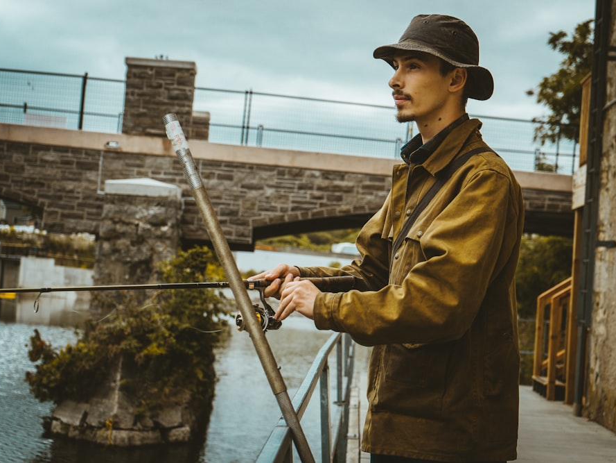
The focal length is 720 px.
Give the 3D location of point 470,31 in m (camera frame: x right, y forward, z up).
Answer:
(0.44, 1.96, 0.54)

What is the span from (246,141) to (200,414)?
4.47m

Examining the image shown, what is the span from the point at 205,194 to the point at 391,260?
21.6 inches

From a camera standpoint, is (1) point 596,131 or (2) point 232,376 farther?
(2) point 232,376

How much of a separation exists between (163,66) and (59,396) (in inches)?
212

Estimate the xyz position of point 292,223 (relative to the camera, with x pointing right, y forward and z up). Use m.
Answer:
(-0.27, 12.14, 0.14)

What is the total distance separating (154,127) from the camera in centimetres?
1167

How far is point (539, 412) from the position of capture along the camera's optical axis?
7.50m

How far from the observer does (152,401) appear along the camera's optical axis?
934 cm

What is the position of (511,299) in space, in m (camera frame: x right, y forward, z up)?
(0.51, 1.80, -0.17)

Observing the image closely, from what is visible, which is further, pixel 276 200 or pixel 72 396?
pixel 276 200

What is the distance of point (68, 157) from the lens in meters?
11.7

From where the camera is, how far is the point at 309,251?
2581 cm

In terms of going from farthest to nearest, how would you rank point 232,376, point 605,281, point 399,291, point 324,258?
1. point 324,258
2. point 232,376
3. point 605,281
4. point 399,291

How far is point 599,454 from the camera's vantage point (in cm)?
532

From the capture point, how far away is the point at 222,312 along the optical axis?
947 centimetres

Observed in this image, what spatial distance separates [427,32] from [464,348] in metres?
0.83

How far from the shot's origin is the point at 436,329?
157 centimetres

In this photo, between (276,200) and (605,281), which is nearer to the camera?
(605,281)

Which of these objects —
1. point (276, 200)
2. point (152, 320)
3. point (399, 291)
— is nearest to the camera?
point (399, 291)

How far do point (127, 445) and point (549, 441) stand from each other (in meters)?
5.46

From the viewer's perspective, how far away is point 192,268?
9.69m

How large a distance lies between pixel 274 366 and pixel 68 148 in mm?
10767
